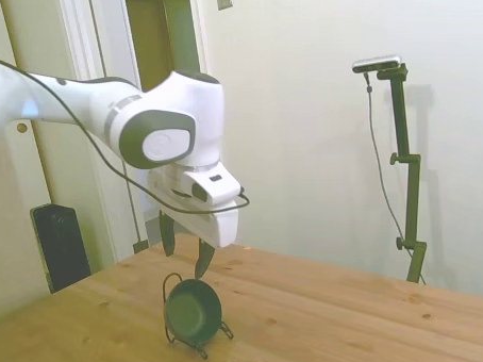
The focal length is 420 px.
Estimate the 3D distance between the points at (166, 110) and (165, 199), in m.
0.21
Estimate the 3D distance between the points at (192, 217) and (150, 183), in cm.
11.4
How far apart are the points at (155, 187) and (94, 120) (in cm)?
17.6
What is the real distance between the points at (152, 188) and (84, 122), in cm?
17.7
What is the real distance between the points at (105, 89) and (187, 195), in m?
0.20
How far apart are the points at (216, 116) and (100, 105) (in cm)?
16.4
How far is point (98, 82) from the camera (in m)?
0.63
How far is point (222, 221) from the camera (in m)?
0.64
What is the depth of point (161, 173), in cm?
71.8
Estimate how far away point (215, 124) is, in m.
0.62
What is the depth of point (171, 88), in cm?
57.9
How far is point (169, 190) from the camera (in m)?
0.72
